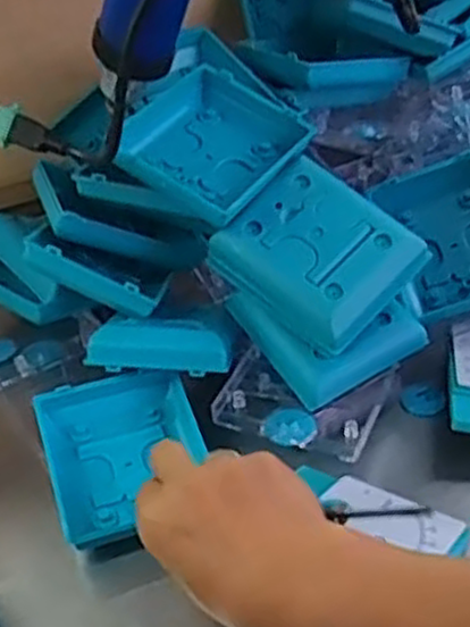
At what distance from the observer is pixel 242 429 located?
508 millimetres

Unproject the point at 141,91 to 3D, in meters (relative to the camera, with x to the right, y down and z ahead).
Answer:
(-0.068, -0.160, 0.604)

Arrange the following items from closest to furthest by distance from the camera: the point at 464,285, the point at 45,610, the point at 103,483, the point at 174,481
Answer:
1. the point at 174,481
2. the point at 45,610
3. the point at 103,483
4. the point at 464,285

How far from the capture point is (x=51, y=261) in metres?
0.538

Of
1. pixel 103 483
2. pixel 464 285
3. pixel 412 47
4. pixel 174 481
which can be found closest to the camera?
pixel 174 481

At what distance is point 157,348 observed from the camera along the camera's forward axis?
20.67 inches

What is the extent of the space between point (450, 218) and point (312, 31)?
0.237 meters

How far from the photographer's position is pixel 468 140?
0.658m

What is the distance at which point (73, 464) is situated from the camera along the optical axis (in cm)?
51.2

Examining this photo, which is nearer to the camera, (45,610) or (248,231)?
(45,610)

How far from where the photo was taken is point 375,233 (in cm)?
50.9

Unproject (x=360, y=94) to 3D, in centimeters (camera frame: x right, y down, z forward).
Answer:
(10.7, -18.4, 69.9)

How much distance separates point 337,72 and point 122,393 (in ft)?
1.079

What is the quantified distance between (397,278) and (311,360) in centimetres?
7.5

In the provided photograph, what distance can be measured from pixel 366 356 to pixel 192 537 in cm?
19.7

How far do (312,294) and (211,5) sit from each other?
0.342m

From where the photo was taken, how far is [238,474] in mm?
387

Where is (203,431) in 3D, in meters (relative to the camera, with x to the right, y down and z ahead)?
(-0.020, 0.075, 0.510)

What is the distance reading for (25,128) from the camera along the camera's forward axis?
20.59 inches

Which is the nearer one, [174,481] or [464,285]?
[174,481]

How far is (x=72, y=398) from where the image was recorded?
53.9cm

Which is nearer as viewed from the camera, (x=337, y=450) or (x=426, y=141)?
(x=337, y=450)

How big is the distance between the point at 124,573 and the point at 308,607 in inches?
6.45
